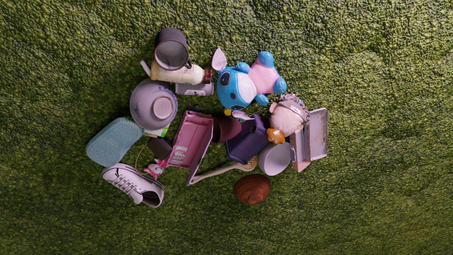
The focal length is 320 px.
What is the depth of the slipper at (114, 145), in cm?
99.2
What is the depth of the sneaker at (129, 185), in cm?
113.0
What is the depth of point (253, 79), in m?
0.866
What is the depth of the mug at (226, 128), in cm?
104.1
